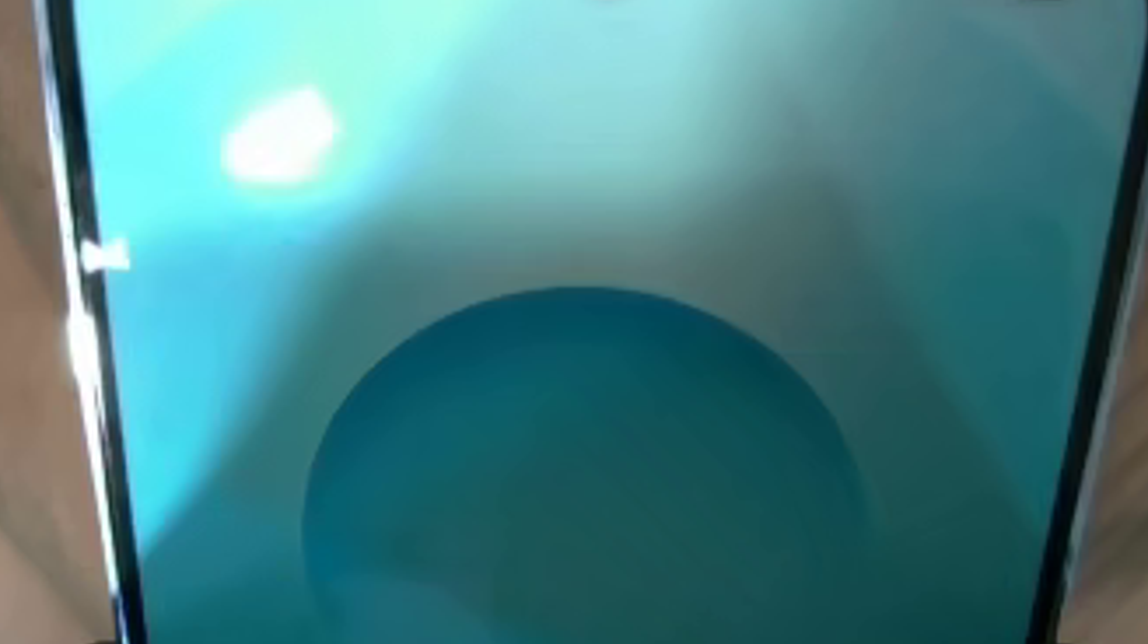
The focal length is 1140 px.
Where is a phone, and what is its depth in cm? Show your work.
Location: (607, 173)
Opposite edges: (82, 399), (1104, 399)
Apparent span = 1104 - 82 = 1022 px
True span: about 7.1 cm
Depth = focal length * true span / apparent span = 1140 * 7.1 / 1022 = 7.9 cm
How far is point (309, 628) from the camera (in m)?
0.09
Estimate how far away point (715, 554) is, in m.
0.08
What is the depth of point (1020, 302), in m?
0.08
